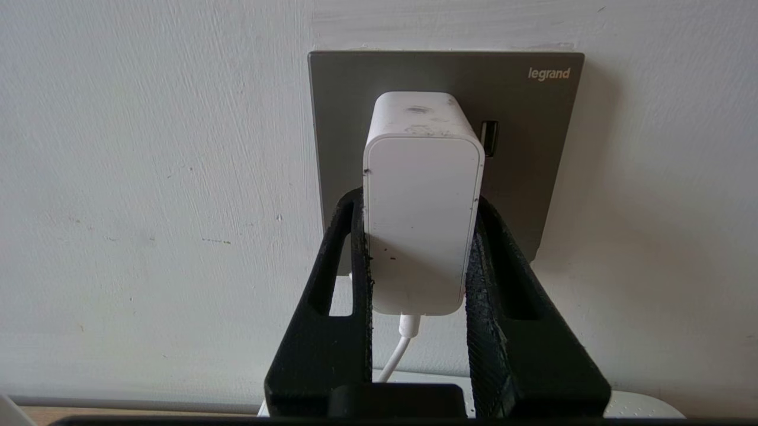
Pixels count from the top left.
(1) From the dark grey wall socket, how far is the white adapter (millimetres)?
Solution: ~59 millimetres
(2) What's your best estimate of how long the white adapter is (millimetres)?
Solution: ~70 millimetres
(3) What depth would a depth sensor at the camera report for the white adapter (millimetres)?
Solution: ~101 millimetres
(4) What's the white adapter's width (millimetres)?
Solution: ~30 millimetres
